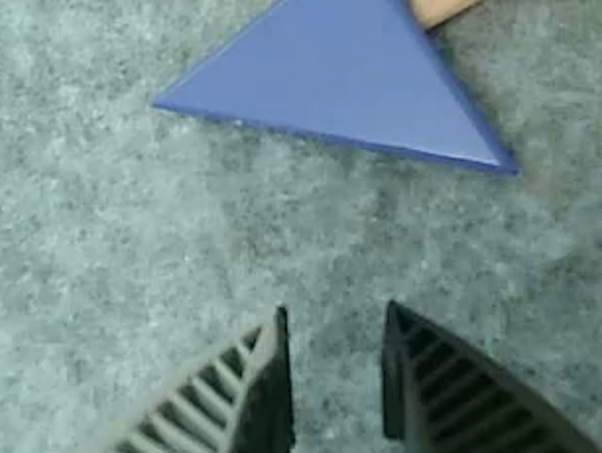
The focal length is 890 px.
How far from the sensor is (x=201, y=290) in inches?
6.42

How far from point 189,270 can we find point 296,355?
25mm

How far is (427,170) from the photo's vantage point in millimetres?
157

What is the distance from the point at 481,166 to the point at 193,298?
0.186ft

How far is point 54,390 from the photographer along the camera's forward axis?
16.6cm

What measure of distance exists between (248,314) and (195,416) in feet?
0.18

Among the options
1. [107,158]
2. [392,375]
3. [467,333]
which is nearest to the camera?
[392,375]

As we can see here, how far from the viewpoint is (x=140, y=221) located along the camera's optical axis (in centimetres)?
16.9

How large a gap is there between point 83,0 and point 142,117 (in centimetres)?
2.9

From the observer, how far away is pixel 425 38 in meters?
0.15

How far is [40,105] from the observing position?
0.18 meters

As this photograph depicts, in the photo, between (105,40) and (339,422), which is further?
(105,40)

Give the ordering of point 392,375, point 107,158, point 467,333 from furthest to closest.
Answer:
point 107,158
point 467,333
point 392,375

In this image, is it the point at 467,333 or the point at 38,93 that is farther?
the point at 38,93

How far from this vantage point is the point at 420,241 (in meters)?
0.15

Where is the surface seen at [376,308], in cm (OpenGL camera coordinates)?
(1.3, -1.4, -15.4)

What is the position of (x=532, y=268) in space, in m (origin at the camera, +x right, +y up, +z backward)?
(0.039, -0.007, -0.149)

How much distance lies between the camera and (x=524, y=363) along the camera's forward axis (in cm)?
14.7

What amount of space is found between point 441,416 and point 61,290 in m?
0.09

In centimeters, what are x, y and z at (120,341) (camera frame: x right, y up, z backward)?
(-3.2, -2.1, -16.5)

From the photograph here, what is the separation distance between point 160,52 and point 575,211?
8.5 cm

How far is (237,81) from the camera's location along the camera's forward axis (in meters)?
0.16

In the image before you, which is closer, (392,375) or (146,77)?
(392,375)
